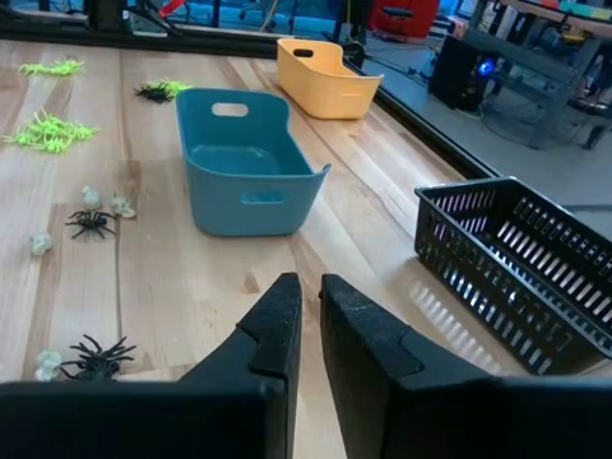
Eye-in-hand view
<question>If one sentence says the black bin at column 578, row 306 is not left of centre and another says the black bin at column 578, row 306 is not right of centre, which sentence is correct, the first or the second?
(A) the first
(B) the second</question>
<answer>(A)</answer>
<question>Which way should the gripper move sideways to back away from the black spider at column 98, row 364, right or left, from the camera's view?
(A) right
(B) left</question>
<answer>(A)</answer>
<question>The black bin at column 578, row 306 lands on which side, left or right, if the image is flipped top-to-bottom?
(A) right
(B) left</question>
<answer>(A)</answer>
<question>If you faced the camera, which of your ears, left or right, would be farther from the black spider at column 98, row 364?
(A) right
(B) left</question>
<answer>(B)</answer>
